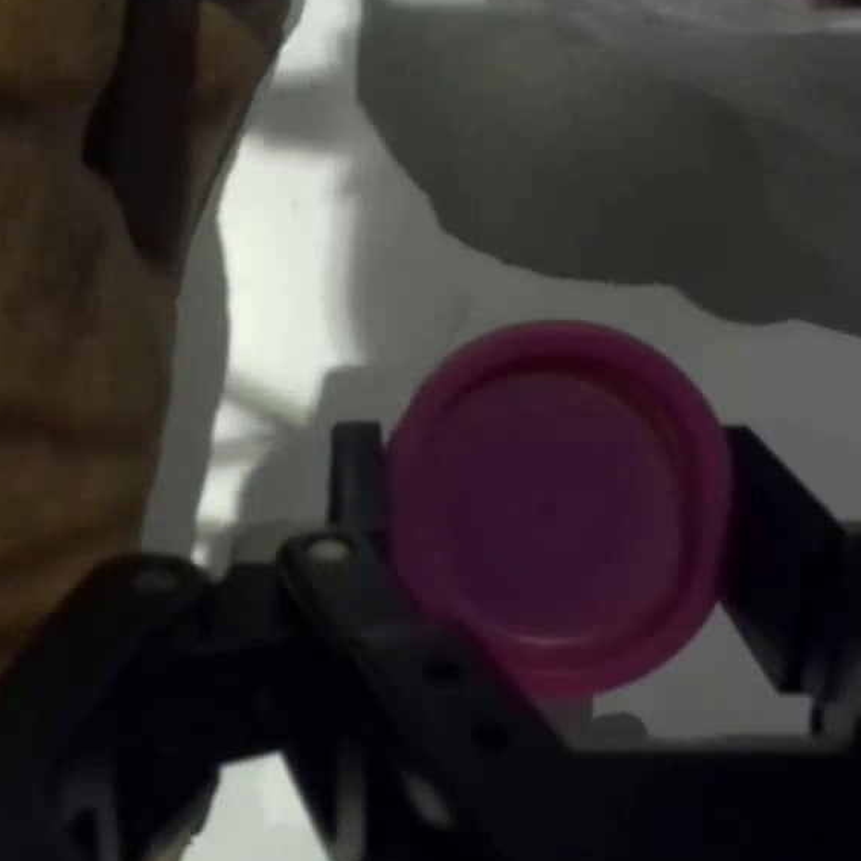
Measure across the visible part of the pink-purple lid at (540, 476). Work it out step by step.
Actual size: about 4.9 cm
Opposite edges: (427, 380), (706, 619)
Size in the image = sqrt((706 - 427)^2 + (619 - 380)^2) = 367 px
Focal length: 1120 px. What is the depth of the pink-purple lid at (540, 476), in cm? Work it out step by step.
Depth = focal length * actual size / size in the image = 1120 * 4.9 / 367 = 15.0 cm
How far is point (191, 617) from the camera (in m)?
0.11
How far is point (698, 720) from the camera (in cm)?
24.3
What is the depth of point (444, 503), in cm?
15.9
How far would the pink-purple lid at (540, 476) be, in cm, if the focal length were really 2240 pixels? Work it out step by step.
Depth = focal length * actual size / size in the image = 2240 * 4.9 / 367 = 29.9 cm
